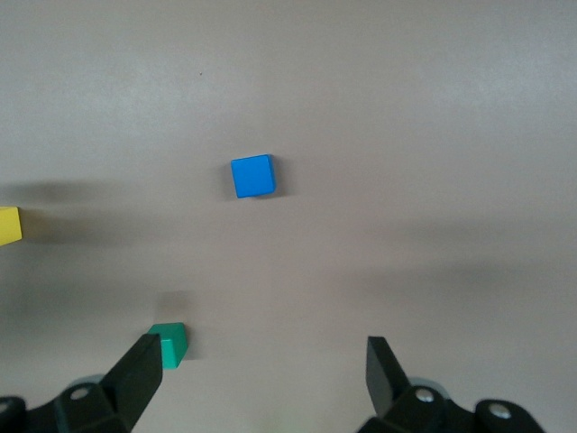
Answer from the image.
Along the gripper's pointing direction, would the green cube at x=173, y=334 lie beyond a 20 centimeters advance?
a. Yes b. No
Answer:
a. Yes
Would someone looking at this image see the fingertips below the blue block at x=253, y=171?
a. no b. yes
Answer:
b. yes
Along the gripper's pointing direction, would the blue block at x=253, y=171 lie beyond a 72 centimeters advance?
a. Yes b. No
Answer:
b. No
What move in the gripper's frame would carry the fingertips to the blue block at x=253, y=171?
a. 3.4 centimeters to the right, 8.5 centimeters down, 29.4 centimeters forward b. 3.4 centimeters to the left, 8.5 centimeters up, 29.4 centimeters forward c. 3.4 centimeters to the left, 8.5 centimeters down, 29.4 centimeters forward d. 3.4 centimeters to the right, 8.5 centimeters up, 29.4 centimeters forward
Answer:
b. 3.4 centimeters to the left, 8.5 centimeters up, 29.4 centimeters forward
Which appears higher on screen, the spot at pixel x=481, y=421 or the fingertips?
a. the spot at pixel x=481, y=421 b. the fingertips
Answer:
b. the fingertips
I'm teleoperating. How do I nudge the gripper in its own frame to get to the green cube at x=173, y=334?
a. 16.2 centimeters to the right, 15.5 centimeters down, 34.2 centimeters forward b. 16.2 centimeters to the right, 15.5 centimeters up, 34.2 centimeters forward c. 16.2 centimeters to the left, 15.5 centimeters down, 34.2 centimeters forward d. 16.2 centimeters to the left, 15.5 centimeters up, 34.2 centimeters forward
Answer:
c. 16.2 centimeters to the left, 15.5 centimeters down, 34.2 centimeters forward
